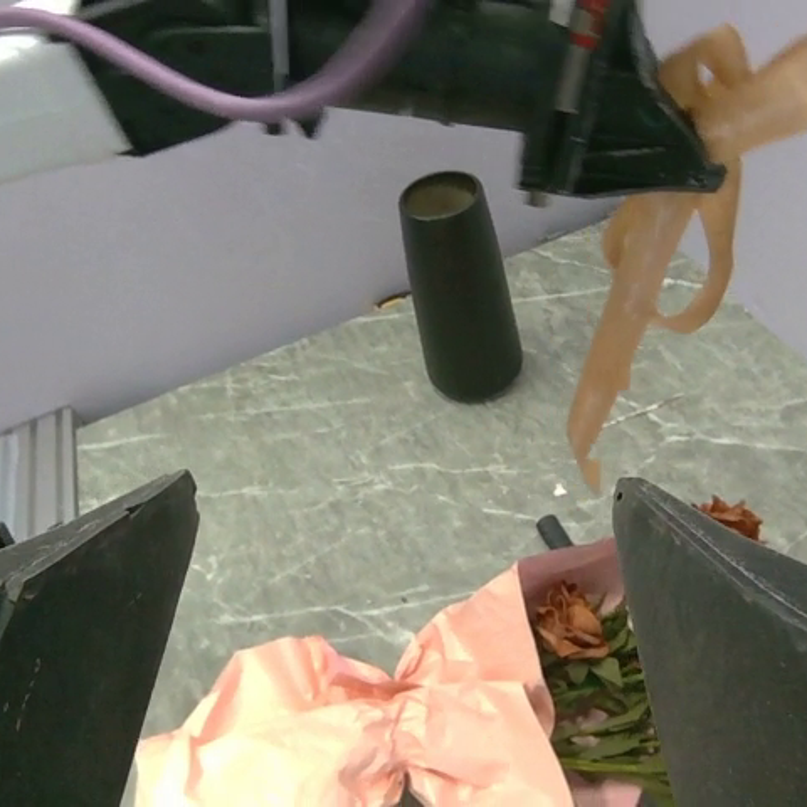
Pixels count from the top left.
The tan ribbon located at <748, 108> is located 25 cm from the end effector's fingertips.
